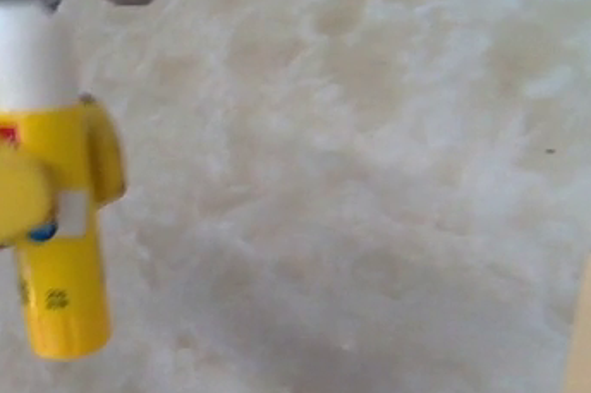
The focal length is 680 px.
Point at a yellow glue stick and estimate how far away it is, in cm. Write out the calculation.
Position in the image: (38, 110)
Edges: (21, 2), (81, 356)
Apparent size = √((81 - 21)² + (356 - 2)²) = 359 px
Real size ≈ 9.6 cm
Distance = focal length · real size / apparent size = 680 · 9.6 / 359 = 18.2 cm
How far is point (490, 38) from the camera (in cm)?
37.6
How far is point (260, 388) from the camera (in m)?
0.40
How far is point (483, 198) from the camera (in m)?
0.35
